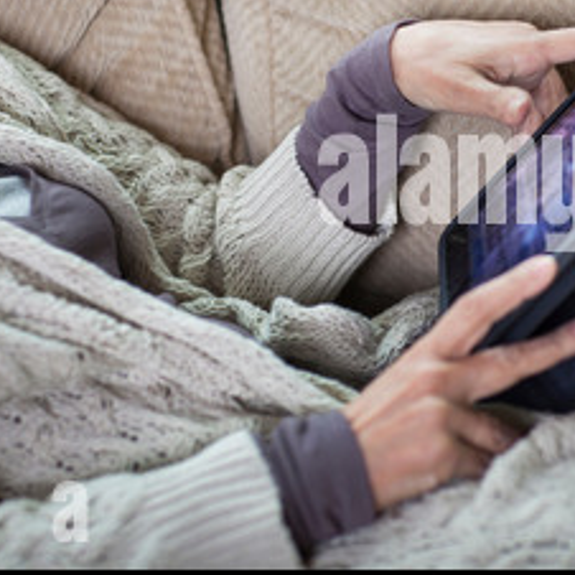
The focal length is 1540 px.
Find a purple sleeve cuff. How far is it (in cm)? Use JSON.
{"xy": [357, 120], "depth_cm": 90.6}
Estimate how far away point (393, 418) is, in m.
0.733
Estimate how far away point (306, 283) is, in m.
0.933
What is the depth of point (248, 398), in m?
0.793
